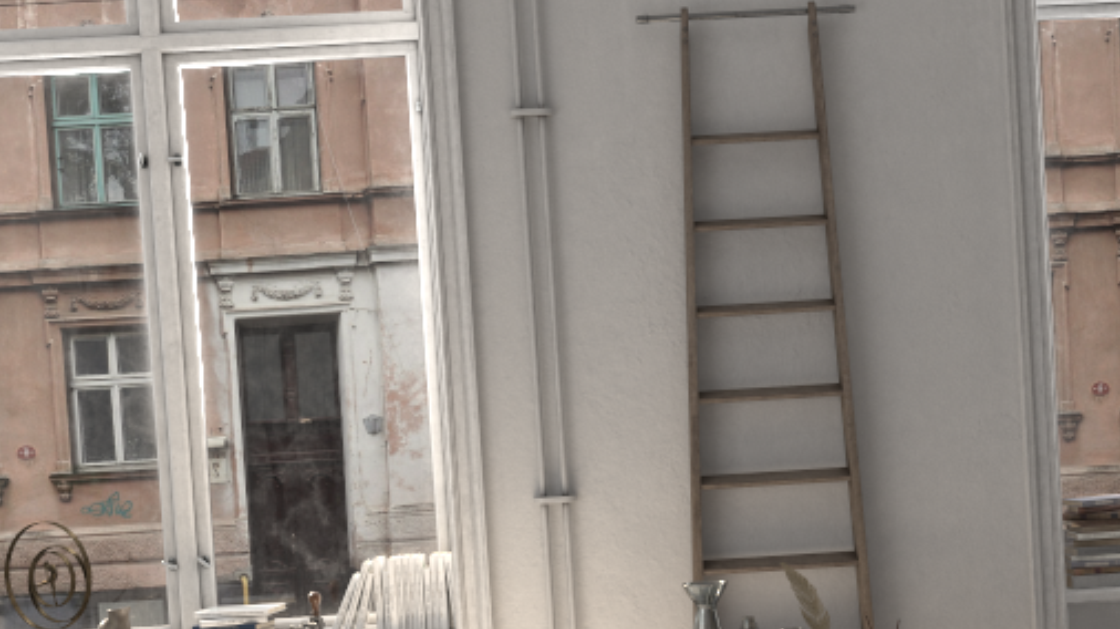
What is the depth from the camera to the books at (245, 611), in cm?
625.8
